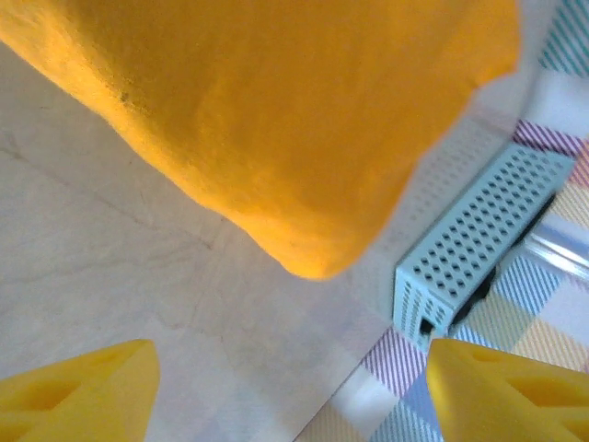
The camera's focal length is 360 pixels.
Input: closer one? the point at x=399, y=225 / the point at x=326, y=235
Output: Going with the point at x=326, y=235.
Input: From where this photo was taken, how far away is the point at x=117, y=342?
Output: 17.9 cm, roughly.
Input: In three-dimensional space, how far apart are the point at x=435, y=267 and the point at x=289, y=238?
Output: Just about 31.2 cm.
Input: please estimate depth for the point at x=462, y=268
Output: Somewhere near 42.0 cm.
